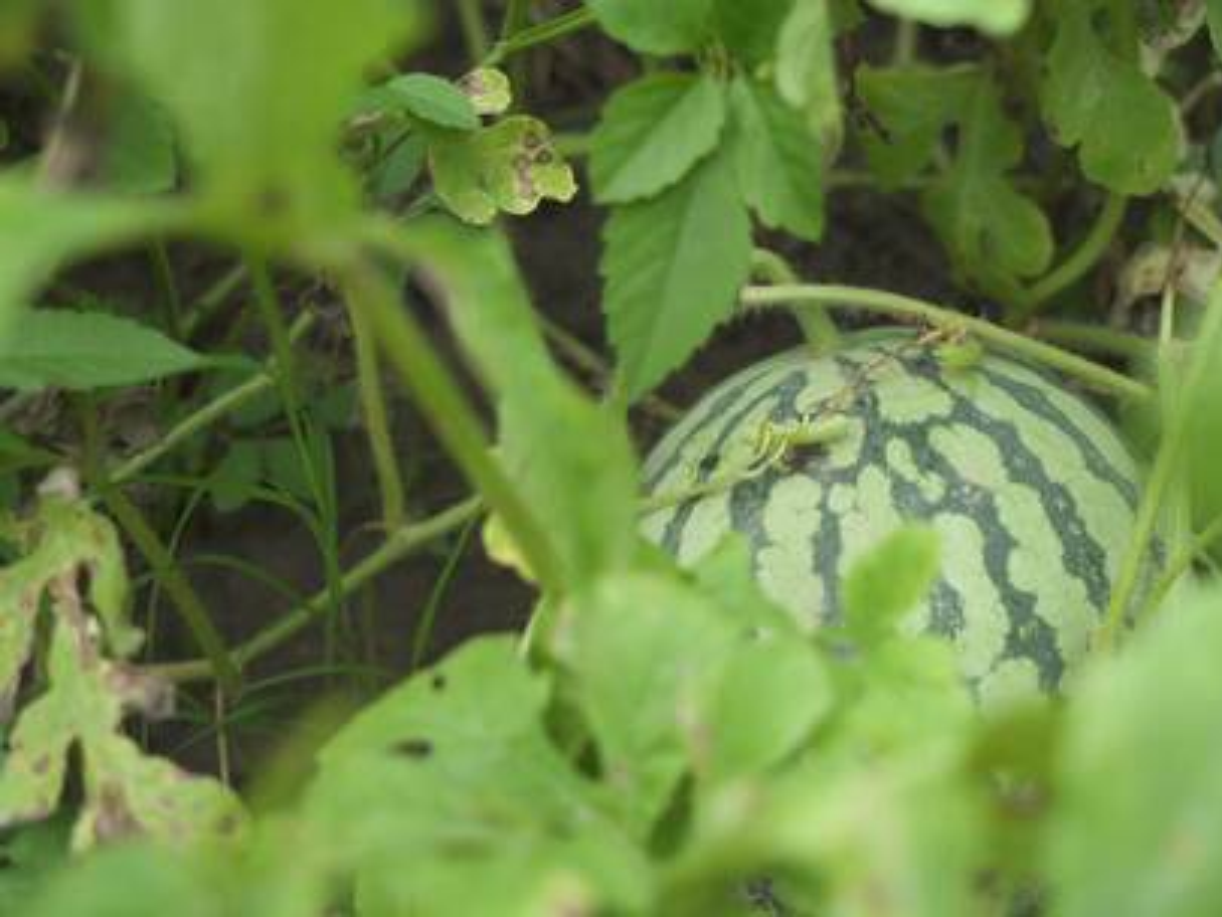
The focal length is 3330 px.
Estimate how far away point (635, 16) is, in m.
1.362
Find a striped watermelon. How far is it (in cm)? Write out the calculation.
Pixel: (903, 469)
Opposite edges: (674, 432), (1120, 547)
Span in pixels = sqrt((1120 - 674)**2 + (547 - 432)**2) = 461 px
Physical span ~ 20.5 cm
Depth = focal length * physical span / span in pixels = 3330 * 20.5 / 461 = 148.1 cm
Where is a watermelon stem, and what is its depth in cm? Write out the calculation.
Pixel: (954, 324)
Opposite edges: (746, 288), (1151, 387)
Span in pixels = sqrt((1151 - 746)**2 + (387 - 288)**2) = 417 px
Physical span ~ 19.0 cm
Depth = focal length * physical span / span in pixels = 3330 * 19.0 / 417 = 151.7 cm
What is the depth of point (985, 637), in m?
1.432
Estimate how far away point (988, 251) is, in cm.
168.0
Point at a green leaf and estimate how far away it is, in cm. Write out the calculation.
Pixel: (535, 405)
Opposite edges: (442, 221), (620, 568)
Span in pixels = sqrt((620 - 442)**2 + (568 - 221)**2) = 390 px
Physical span ~ 12.6 cm
Depth = focal length * physical span / span in pixels = 3330 * 12.6 / 390 = 107.6 cm
